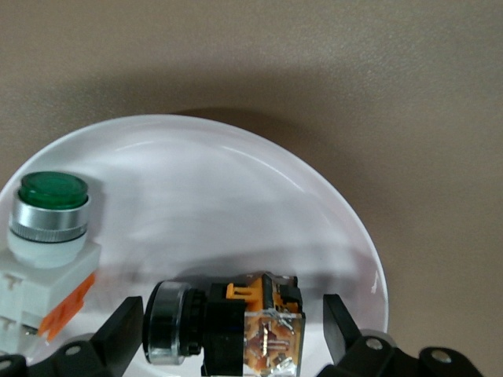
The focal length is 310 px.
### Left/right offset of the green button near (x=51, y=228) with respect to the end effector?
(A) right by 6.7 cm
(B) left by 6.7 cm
B

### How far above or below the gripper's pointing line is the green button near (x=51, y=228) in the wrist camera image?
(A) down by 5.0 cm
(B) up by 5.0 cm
B

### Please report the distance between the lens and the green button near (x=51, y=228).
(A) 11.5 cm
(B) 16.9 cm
A

